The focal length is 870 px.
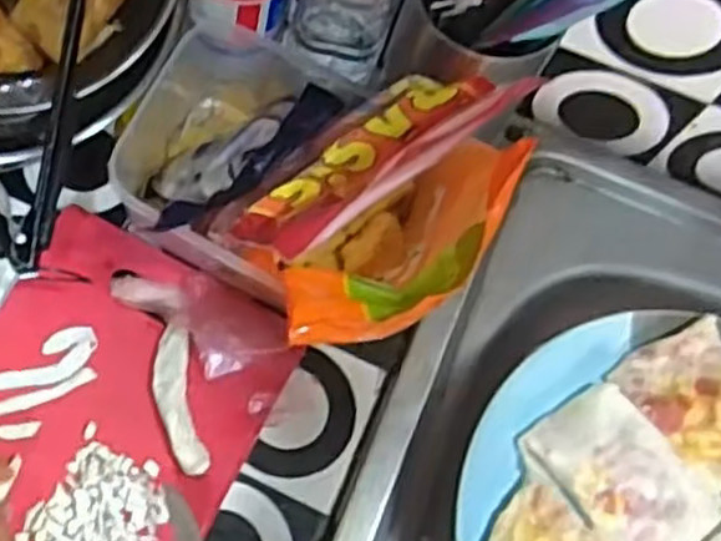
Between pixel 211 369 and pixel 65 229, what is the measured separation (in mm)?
137

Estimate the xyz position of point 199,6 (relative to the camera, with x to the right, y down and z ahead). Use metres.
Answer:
(-0.107, -0.172, 0.557)

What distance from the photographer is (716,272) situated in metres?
0.676

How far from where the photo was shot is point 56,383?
1.730 ft

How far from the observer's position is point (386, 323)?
45.4 centimetres

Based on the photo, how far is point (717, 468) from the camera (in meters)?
0.537

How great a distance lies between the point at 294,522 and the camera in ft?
1.762

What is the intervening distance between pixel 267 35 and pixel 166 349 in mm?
224

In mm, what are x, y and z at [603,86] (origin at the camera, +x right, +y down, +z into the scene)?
(153, -122, 614)

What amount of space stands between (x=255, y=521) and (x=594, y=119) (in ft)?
1.149

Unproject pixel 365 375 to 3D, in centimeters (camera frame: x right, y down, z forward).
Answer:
(-0.2, 6.7, 57.7)

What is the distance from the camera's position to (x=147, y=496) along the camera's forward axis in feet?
1.681

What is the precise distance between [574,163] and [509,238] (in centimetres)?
7.7

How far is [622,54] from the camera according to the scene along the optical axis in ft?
1.897

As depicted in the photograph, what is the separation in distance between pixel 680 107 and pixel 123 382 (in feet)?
1.306

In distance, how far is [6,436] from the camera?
0.509 meters

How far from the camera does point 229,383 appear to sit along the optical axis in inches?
21.37

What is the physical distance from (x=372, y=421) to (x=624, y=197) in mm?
247
